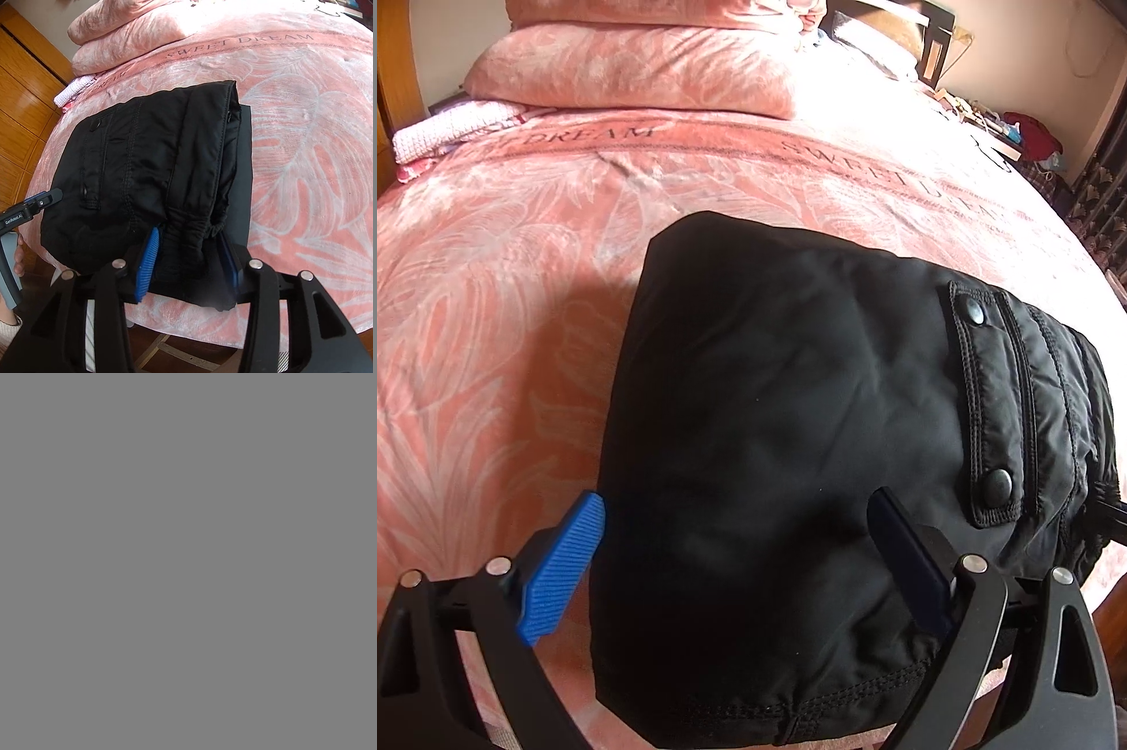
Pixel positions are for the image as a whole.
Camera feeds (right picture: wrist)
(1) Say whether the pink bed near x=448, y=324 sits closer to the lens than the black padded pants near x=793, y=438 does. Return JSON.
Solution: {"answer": false}
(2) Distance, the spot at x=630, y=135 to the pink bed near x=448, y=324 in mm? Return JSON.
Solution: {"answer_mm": 342}
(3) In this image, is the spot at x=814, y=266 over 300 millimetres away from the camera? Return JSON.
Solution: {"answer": false}
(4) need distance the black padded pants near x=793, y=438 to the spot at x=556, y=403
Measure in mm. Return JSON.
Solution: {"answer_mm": 148}
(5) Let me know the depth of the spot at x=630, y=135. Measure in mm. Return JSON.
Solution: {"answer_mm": 377}
